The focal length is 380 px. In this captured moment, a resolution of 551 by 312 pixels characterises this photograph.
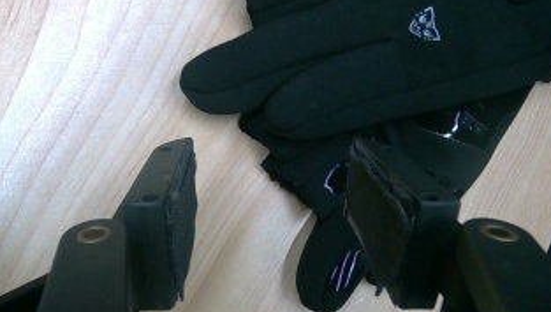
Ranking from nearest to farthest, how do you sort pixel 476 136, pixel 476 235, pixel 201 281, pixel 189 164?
pixel 476 235 < pixel 189 164 < pixel 201 281 < pixel 476 136

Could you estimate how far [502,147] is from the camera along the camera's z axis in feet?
0.648

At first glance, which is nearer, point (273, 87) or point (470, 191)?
point (273, 87)

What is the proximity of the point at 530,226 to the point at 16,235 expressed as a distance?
23.1cm

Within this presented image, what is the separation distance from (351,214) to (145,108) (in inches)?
3.91

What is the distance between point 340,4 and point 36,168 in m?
0.141

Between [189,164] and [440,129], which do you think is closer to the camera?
[189,164]

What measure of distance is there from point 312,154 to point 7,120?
126 mm

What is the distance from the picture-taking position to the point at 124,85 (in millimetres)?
162

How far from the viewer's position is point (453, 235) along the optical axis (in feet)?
0.260

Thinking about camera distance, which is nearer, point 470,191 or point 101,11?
point 101,11

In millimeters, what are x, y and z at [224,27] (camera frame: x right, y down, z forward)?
(-24, -59, 177)

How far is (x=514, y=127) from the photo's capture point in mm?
201

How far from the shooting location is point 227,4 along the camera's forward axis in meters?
0.179

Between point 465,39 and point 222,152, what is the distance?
0.376 ft

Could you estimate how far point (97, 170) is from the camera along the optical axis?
0.152m

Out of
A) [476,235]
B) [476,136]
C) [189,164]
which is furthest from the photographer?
[476,136]

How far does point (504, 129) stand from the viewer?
190 mm

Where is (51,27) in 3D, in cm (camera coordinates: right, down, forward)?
(-9.6, -5.5, 16.0)

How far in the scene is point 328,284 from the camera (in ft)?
0.494

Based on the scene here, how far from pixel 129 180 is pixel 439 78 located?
0.137 metres

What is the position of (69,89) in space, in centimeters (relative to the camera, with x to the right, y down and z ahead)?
(-8.7, -2.8, 15.6)

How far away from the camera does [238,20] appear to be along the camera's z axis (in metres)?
0.179
